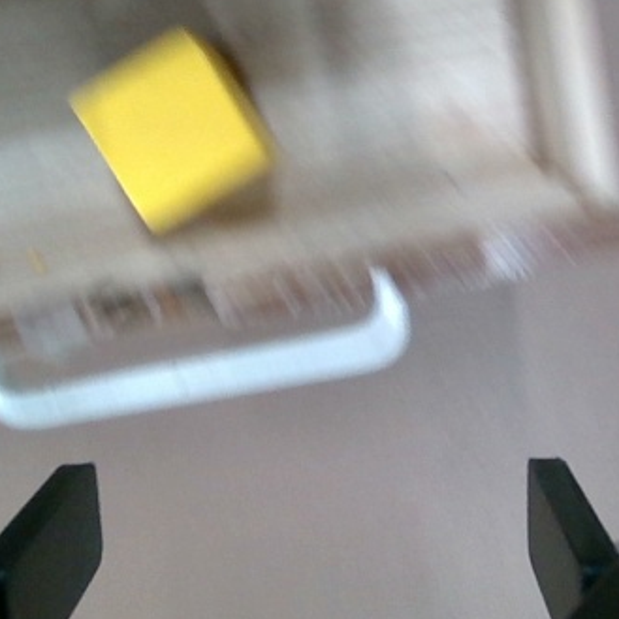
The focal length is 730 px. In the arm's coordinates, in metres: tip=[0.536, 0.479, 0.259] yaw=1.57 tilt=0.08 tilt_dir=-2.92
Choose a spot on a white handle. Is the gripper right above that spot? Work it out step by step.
White handle: pixel (360, 347)
Going straight down, the gripper lands at: (347, 294)
Offset right in the picture ≈ 0.007 m
Offset up in the picture ≈ -0.029 m
Picture right, in the arm's axes = (cos(yaw), sin(yaw)) = (cos(1.57), sin(1.57)) = (0.001, 1.000)
Picture up, in the arm's axes = (-sin(yaw), cos(yaw)) = (-1.000, 0.001)
Move = offset right * picture right + offset up * picture up = 0.007 * (0.001, 1.000) + (-0.029) * (-1.000, 0.001) = (0.029, 0.007) m
New position = tip + move = (0.536, 0.479) + (0.029, 0.007) = (0.565, 0.486) m
Distance to move = sqrt(0.029^2 + 0.007^2) = 0.030 m
Lined up (within 0.02 m)? 0.030 >= 0.02, so no
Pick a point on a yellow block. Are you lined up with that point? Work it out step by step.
Yellow block: pixel (179, 134)
Going straight down, the gripper lands at: (347, 294)
Offset right in the picture ≈ -0.053 m
Offset up in the picture ≈ 0.083 m
Picture right, in the arm's axes = (cos(yaw), sin(yaw)) = (cos(1.57), sin(1.57)) = (0.001, 1.000)
Picture up, in the arm's axes = (-sin(yaw), cos(yaw)) = (-1.000, 0.001)
Move = offset right * picture right + offset up * picture up = -0.053 * (0.001, 1.000) + 0.083 * (-1.000, 0.001) = (-0.083, -0.053) m
New position = tip + move = (0.536, 0.479) + (-0.083, -0.053) = (0.453, 0.426) m
Distance to move = sqrt((-0.083)^2 + (-0.053)^2) = 0.098 m
Lined up (within 0.02 m)? 0.098 >= 0.02, so no
